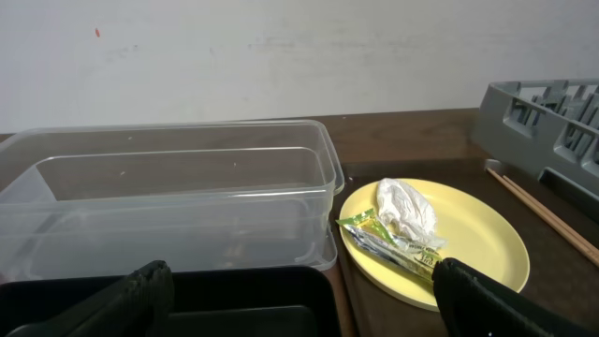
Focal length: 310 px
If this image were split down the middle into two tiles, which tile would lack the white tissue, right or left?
left

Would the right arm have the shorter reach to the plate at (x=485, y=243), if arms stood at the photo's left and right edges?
yes

